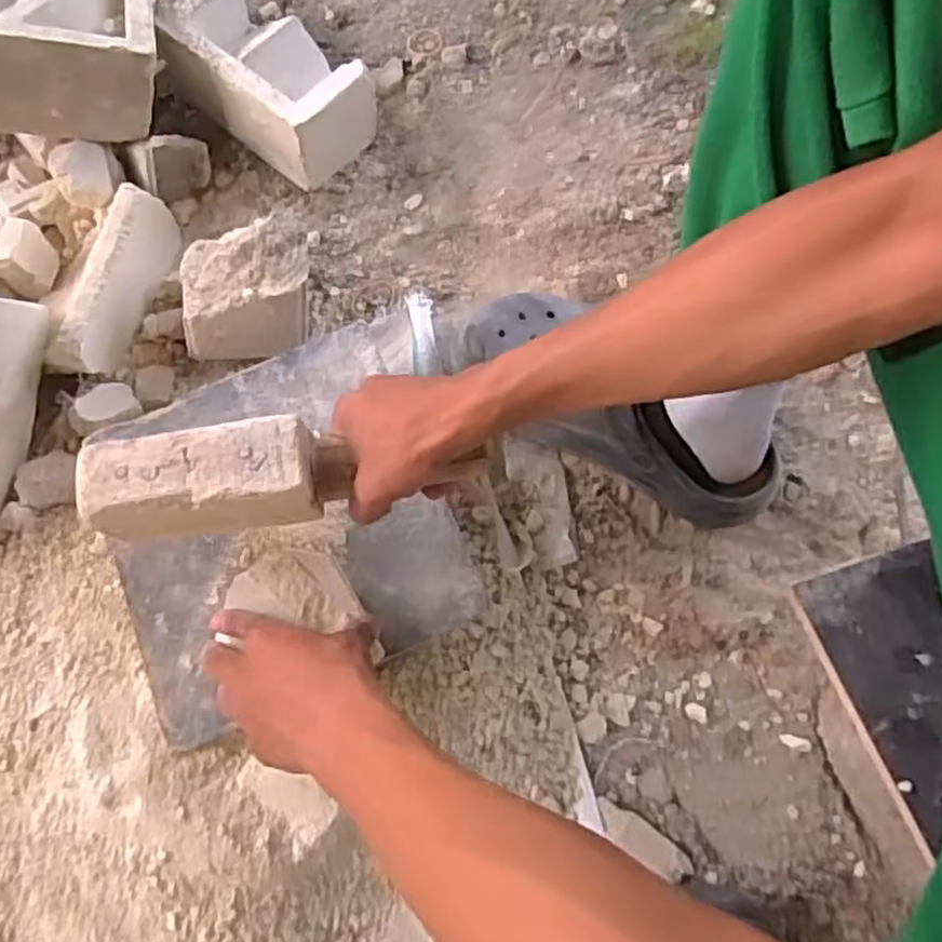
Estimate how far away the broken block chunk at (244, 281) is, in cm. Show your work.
Edges: (258, 219), (258, 361)
Physical size ≈ 12.5 cm
Size in the image = 361 − 219 = 142 px
Focal length ≈ 810 px
Distance = focal length × physical size / size in the image = 810 × 12.5 / 142 = 71.3 cm
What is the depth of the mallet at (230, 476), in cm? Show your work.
Edges: (75, 499), (354, 461)
Physical size ≈ 17.7 cm
Size in the image = √((354 − 75)² + (499 − 461)²) = 282 px
Distance = focal length × physical size / size in the image = 810 × 17.7 / 282 = 50.8 cm
